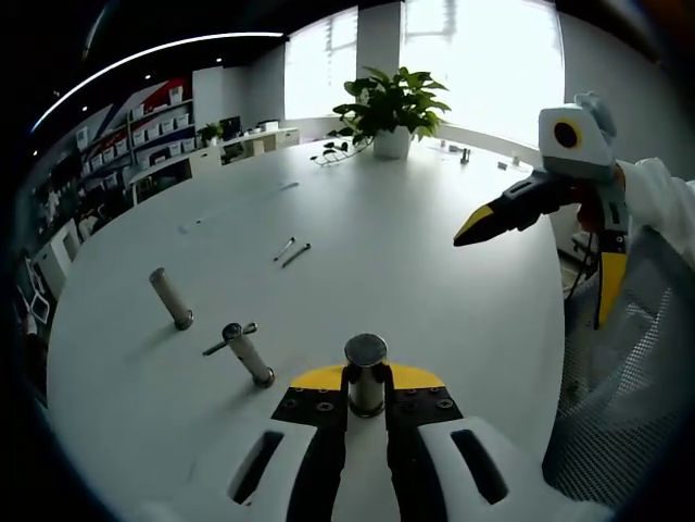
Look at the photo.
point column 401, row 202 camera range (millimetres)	420
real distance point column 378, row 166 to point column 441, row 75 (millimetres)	2032
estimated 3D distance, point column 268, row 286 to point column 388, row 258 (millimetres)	143
